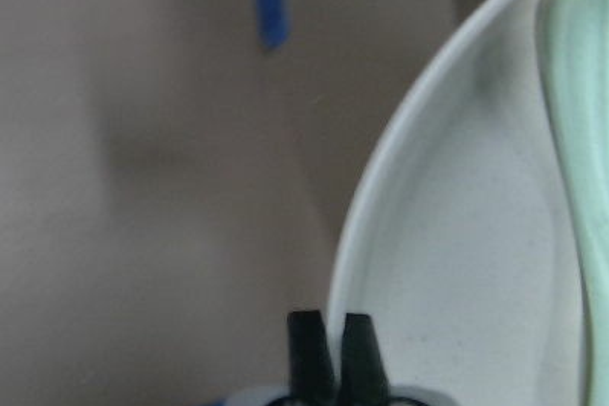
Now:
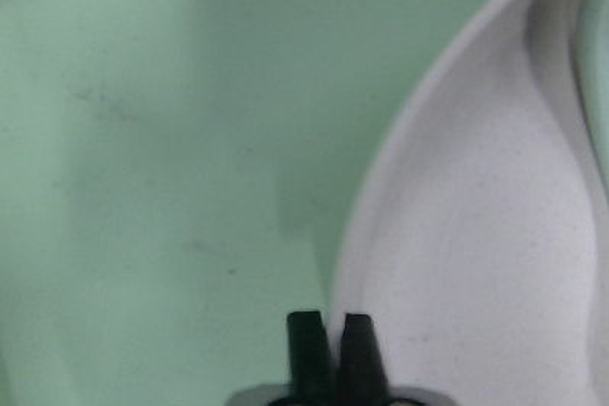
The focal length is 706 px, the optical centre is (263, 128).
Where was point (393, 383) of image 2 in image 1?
moved
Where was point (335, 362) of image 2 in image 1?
on the gripper
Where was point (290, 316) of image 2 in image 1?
on the gripper
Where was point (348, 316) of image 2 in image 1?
on the gripper
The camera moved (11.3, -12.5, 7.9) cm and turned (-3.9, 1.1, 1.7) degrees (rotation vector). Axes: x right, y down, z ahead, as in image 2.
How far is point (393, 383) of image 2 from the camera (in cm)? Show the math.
Match in image 1: it moved, so can't triangulate
Depth ≈ 17.8 cm
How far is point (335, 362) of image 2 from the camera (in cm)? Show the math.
Match in image 1: it moves with the camera, so can't triangulate
Depth ≈ 14.0 cm
